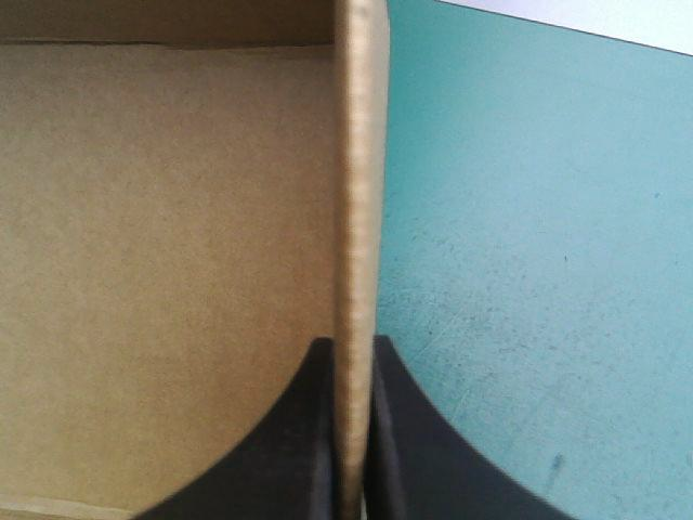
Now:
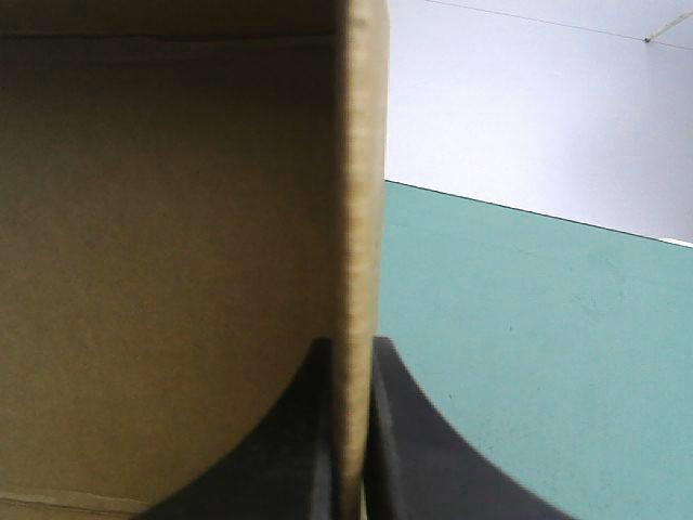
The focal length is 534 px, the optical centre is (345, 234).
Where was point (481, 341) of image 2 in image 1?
[607, 202]
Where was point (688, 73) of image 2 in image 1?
out of view
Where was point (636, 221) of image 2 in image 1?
out of view
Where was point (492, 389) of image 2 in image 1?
[609, 253]
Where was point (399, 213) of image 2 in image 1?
[536, 54]
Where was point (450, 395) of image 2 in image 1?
[558, 254]
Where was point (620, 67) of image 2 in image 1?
out of view
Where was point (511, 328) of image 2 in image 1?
[650, 191]
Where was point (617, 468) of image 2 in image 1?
out of view
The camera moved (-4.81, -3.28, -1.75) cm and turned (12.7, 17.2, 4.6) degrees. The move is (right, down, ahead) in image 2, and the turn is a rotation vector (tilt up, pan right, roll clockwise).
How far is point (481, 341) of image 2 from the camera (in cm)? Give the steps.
Match in image 1: (607, 202)
Lens distortion: small
Corrected for the turn = (607, 202) rotated by (-12.7, -17.2, -4.6) degrees = (431, 306)
Shift in x = 431 - 481 = -50 px
Pixels from centre = 431 - 345 = 86 px
Depth = (focal length · move right - pixels from centre · move ahead) / shift = (534 · (-4.81) - 86 · (-1.75)) / (-50) = (-2568.54 - (-150.5)) / (-50) = -2418.04 / (-50) = 48.4 cm
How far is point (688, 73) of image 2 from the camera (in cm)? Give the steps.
Match in image 1: out of view, so can't triangulate
Estimated depth ≈ 152.2 cm
